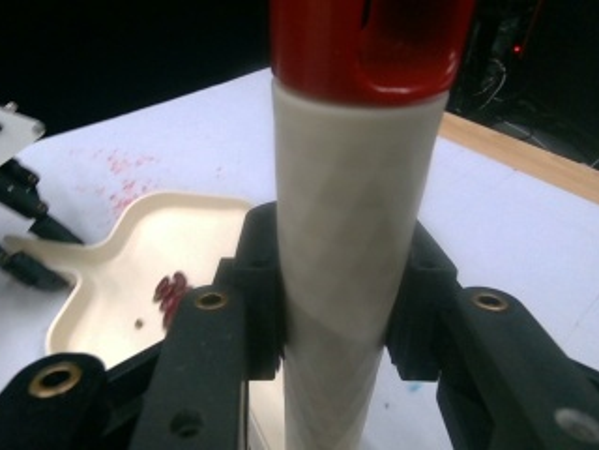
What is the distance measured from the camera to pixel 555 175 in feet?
1.439

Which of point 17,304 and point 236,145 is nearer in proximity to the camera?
point 17,304

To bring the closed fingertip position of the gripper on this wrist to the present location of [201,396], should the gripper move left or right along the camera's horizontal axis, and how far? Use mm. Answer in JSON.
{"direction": "left", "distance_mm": 20}

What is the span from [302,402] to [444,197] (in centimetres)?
32.9

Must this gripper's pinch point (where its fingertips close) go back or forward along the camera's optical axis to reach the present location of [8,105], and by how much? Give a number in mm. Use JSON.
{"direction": "forward", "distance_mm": 128}

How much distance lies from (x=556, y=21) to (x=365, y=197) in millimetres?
1945

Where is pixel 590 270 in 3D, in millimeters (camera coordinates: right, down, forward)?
(225, 35, 315)

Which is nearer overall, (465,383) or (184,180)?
(465,383)

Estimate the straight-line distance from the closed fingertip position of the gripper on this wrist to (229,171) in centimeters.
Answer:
32.4

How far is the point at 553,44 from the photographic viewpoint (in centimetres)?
159.3

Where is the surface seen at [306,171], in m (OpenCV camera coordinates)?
(0.001, -0.008, 0.061)

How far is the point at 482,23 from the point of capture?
168.4 centimetres

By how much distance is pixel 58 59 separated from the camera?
972 mm

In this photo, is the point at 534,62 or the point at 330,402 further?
the point at 534,62

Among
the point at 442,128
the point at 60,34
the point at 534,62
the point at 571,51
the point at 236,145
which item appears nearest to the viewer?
the point at 236,145

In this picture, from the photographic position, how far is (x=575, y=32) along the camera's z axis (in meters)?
1.506

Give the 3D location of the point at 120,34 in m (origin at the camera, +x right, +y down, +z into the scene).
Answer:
(-0.468, -0.498, 1.052)

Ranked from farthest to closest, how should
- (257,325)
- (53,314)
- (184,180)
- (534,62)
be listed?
(534,62) → (184,180) → (53,314) → (257,325)

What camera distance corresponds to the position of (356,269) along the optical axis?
0.226ft

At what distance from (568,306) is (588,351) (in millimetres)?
36

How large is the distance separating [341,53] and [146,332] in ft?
0.862

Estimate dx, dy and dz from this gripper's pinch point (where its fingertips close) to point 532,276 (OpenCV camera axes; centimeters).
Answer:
(17.0, 3.3, 19.9)

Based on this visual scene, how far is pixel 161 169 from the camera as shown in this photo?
0.422m

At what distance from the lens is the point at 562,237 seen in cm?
34.5

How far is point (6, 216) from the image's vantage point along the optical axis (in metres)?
0.360

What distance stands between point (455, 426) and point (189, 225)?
0.312m

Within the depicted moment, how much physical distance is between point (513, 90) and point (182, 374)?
81.80 inches
